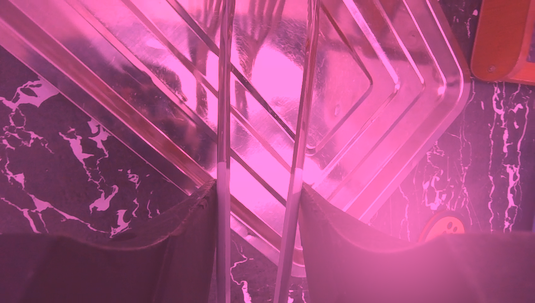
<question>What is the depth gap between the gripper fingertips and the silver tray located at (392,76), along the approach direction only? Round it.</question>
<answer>around 13 cm</answer>
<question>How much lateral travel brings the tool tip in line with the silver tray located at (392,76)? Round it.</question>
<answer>right 12 cm</answer>
